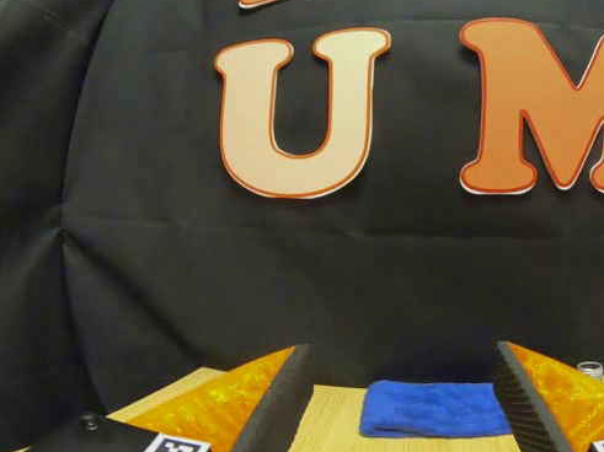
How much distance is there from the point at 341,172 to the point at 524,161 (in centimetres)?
27.7

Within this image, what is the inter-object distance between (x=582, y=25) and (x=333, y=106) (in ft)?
1.459

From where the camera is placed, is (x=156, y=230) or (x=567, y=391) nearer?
(x=567, y=391)

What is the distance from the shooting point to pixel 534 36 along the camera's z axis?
450 mm

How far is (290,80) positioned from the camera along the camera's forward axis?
618 millimetres

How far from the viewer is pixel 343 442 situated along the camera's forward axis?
473 mm

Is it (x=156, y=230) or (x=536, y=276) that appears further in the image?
(x=156, y=230)

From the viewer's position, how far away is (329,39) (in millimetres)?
579

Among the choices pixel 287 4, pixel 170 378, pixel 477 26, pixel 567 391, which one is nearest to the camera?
pixel 567 391

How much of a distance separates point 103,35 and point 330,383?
0.918 m

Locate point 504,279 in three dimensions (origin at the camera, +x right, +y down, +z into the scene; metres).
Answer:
(0.300, 0.100, 0.533)

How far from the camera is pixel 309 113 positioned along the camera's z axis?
61.5cm

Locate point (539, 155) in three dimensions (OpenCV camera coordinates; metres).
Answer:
(0.336, -0.111, 0.479)

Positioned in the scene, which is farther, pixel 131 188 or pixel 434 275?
pixel 131 188

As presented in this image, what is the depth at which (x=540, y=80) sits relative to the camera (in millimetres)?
455

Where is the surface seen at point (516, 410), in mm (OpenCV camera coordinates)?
(65, 73, 104)

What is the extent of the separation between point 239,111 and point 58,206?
1.394ft

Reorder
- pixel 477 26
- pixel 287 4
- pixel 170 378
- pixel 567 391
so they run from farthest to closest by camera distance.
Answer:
pixel 170 378 → pixel 287 4 → pixel 477 26 → pixel 567 391

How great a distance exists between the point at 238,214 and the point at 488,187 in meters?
0.408

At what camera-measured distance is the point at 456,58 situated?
0.505 metres

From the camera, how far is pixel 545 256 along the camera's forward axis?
508 millimetres

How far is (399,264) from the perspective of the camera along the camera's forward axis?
588 mm

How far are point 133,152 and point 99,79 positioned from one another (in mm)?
207
